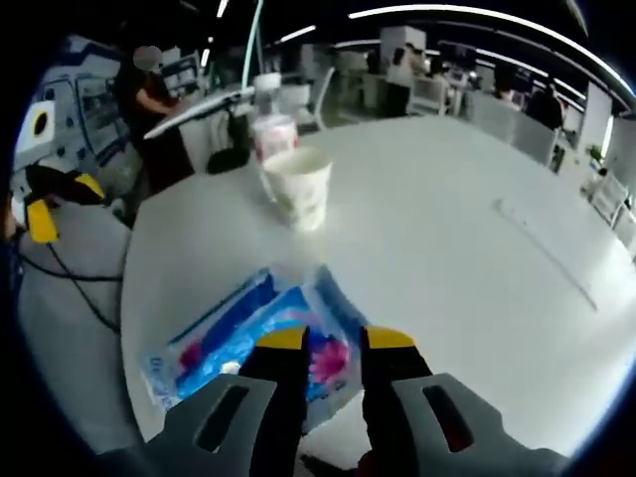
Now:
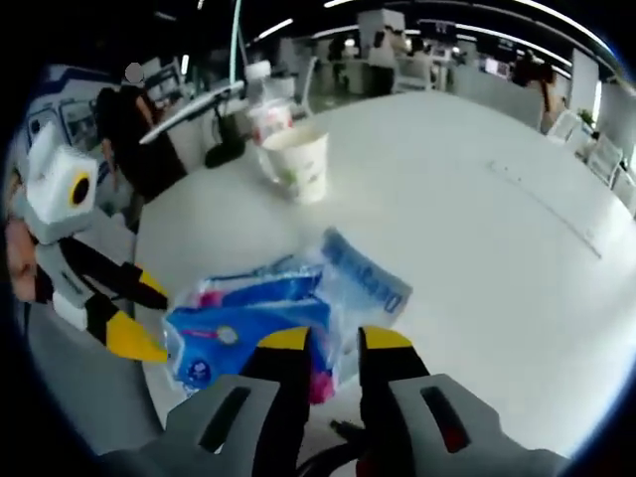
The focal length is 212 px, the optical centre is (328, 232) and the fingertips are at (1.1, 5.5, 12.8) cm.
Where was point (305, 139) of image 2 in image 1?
[306, 168]
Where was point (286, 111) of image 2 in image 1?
[292, 129]
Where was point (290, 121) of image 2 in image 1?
[296, 140]
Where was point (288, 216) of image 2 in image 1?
[282, 242]
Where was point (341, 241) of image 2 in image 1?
[331, 284]
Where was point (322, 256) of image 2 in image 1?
[310, 295]
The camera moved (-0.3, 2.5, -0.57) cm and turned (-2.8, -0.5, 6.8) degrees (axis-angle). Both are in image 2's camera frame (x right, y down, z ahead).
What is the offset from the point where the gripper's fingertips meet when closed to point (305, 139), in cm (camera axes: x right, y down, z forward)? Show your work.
Same point in image 1: (306, 168)
Lens distortion: too large to triangulate
Depth by eye: about 23.9 cm
Right of the camera: about -2.8 cm
Down from the camera: about -11.4 cm
From the fingertips = (right, down, depth) - fingertips = (-2.8, -11.4, 23.9) - (1.1, 5.5, 12.8) = (-3.9, -16.9, 11.1) cm
Between the fingers? no
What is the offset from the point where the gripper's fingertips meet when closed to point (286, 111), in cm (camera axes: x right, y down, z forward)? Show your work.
Same point in image 1: (292, 129)
Lens distortion: too large to triangulate
Depth by eye: about 23.6 cm
Right of the camera: about -5.4 cm
Down from the camera: about -15.6 cm
From the fingertips = (right, down, depth) - fingertips = (-5.4, -15.6, 23.6) - (1.1, 5.5, 12.8) = (-6.5, -21.1, 10.8) cm
Between the fingers? no
